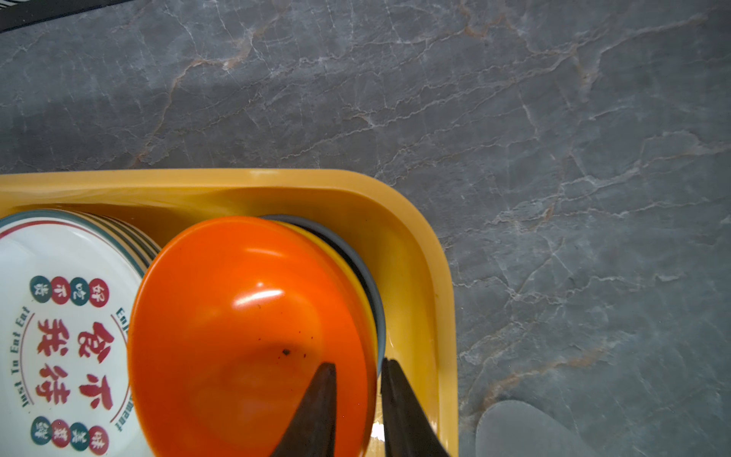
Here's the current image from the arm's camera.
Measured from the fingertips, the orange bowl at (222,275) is 70 millimeters away.
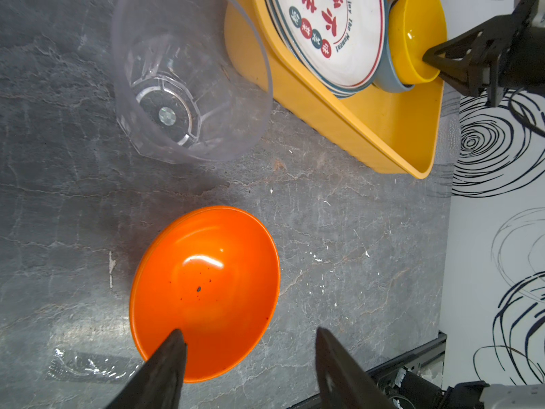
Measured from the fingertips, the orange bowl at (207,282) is 118 millimeters away.
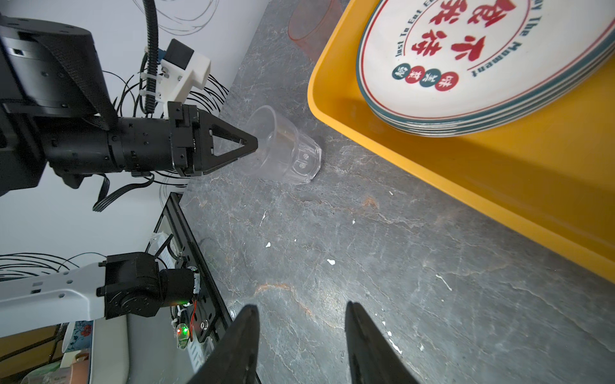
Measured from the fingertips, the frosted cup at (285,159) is 196 millimeters away.
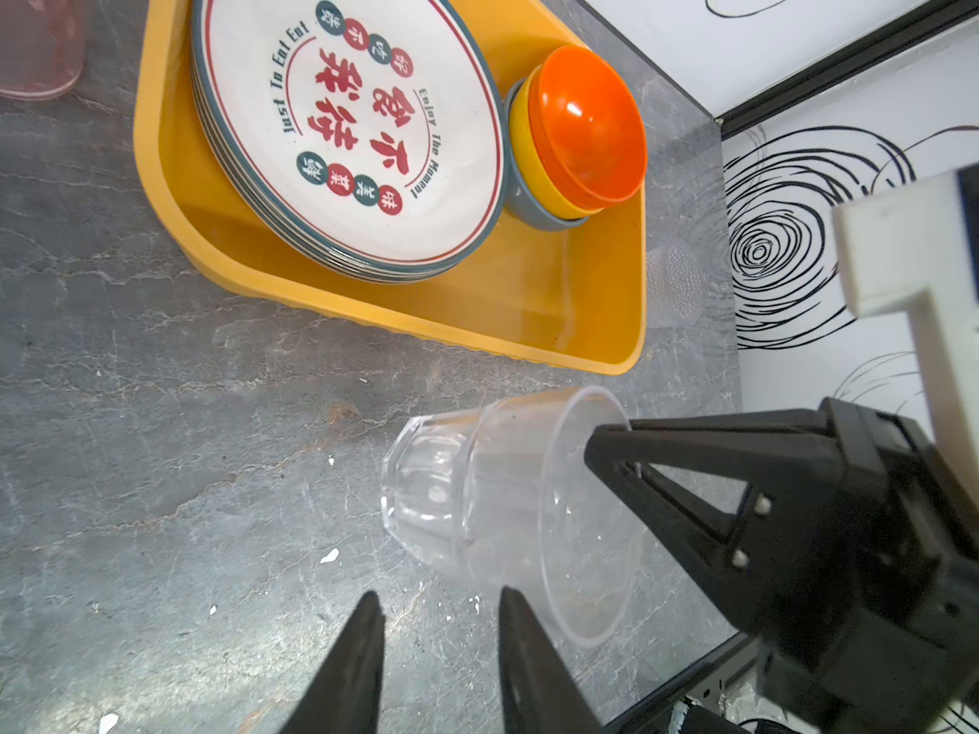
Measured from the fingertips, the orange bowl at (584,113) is 359 millimeters away.
